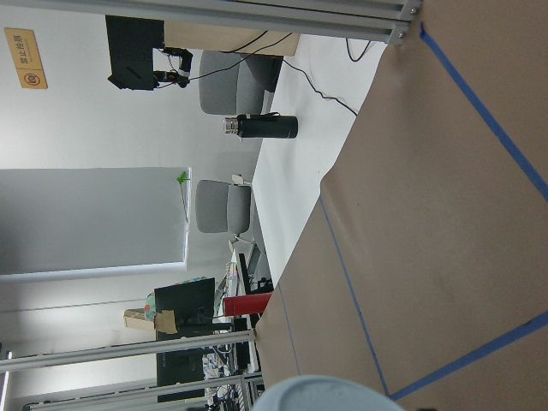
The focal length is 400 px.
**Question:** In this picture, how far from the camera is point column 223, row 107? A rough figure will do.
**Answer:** 267 centimetres

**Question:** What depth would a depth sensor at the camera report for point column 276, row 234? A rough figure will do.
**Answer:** 149 centimetres

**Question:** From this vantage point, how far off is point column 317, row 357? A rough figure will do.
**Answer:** 88 centimetres

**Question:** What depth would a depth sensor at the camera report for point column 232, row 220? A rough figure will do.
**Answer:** 311 centimetres

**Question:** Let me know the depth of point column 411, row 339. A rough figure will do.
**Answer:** 55 centimetres

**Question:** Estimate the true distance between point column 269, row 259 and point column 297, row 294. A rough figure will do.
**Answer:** 60 centimetres

